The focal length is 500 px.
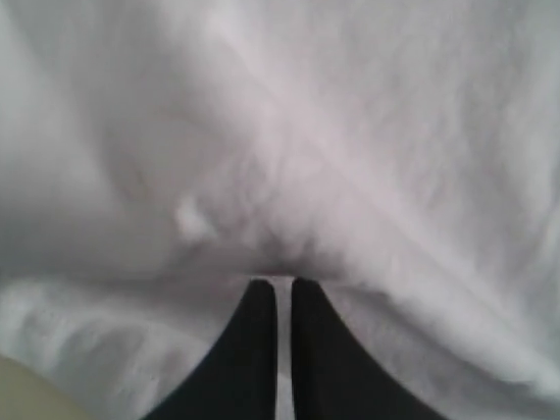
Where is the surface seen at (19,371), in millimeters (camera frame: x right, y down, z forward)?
(-81, 50, 162)

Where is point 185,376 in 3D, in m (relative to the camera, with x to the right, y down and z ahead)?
(-0.029, 0.050, 0.156)

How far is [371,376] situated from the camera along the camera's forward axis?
0.257 feet

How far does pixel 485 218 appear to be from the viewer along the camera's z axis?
0.137m

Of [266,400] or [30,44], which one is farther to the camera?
[30,44]

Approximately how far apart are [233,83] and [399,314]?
79mm

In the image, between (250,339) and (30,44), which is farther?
(30,44)

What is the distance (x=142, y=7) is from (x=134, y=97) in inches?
0.93

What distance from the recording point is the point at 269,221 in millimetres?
137

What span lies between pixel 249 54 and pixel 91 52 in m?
0.043

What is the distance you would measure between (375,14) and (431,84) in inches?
0.90

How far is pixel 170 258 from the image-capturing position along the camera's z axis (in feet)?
0.481

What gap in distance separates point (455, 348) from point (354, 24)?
93 millimetres

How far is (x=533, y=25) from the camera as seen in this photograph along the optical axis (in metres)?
0.123

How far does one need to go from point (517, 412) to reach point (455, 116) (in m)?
0.090

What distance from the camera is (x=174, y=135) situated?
13.7 cm

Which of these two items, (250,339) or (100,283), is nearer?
(250,339)

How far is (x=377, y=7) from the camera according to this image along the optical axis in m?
0.125

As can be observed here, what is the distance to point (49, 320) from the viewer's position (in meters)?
0.156

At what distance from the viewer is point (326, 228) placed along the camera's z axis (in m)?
0.137

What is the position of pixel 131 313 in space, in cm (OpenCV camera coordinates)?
(-4.5, 3.1, 15.5)
